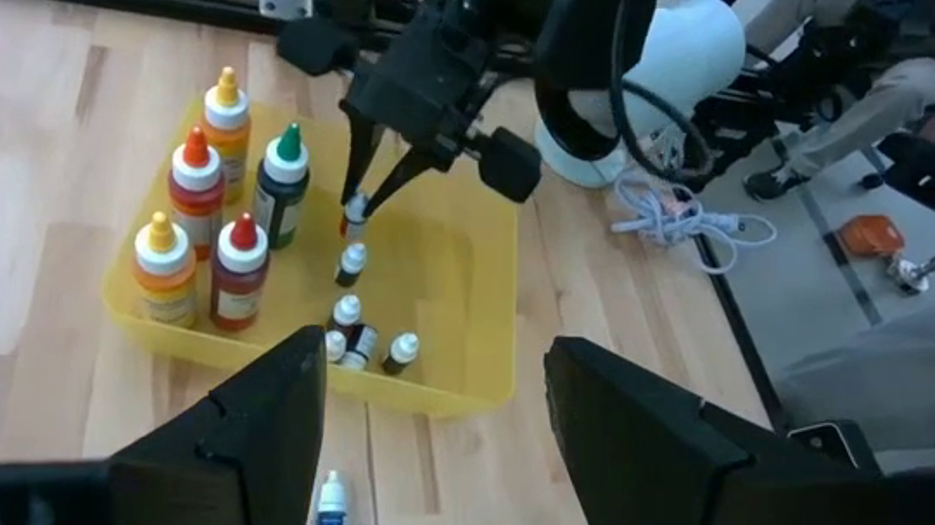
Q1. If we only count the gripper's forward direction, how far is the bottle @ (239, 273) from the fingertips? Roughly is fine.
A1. 0.20 m

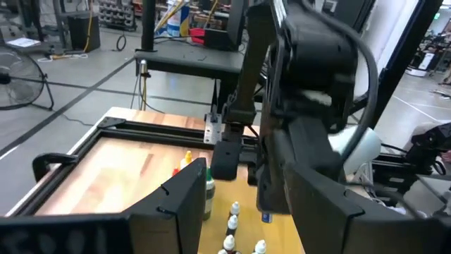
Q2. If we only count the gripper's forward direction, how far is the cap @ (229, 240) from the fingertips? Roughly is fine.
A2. 0.19 m

